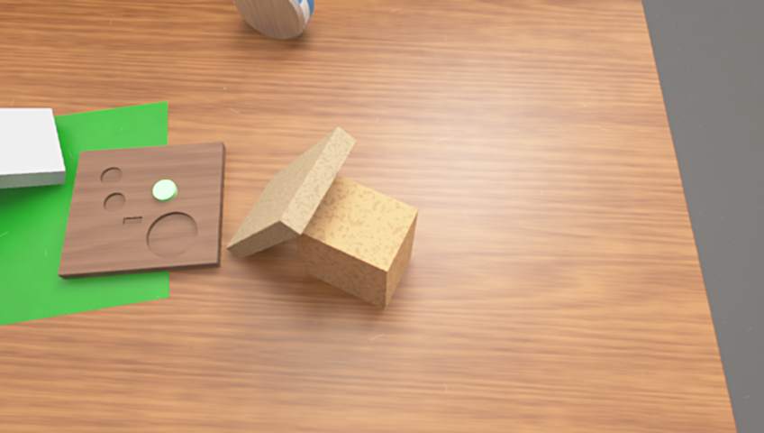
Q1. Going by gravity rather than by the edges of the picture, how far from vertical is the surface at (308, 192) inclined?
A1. Approximately 58 deg.

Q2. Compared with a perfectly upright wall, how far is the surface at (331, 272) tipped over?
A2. Approximately 0 deg.

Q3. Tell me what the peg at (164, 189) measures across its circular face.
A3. Approximately 20 millimeters.

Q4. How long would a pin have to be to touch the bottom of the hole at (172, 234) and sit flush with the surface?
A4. Approximately 5 millimeters.

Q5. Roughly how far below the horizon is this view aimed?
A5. Approximately 64 deg.

